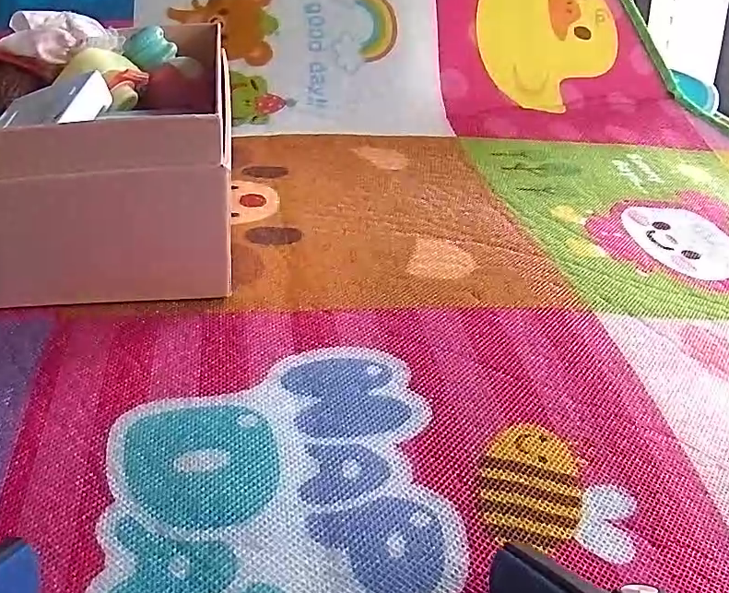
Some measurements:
How far is pixel (473, 321) from where the picture was taken in inches? Leave out the unit.
Answer:
9.7
Who's farther from the camera here, pixel (696, 82) or pixel (411, 461)?
Answer:
pixel (696, 82)
What is the depth value of pixel (270, 76) in inches? Leave out the unit.
Answer:
16.7
Please report the distance between the lens and pixel (131, 364). In inches, please. Leave out the unit.
Answer:
8.2
What's the z-distance of pixel (335, 404) from the camera in inches? Leave out the unit.
Answer:
7.9
Determine whether pixel (496, 461) is positioned at a distance of less than 3 in from the camera.
Answer:
No.
Measure how far pixel (473, 321) and pixel (696, 82) are from each other. In inches, please. Leave out the unit.
Answer:
45.5
Pixel (270, 76) and pixel (496, 461): distance in inches? Leave out the unit.
Answer:
12.4
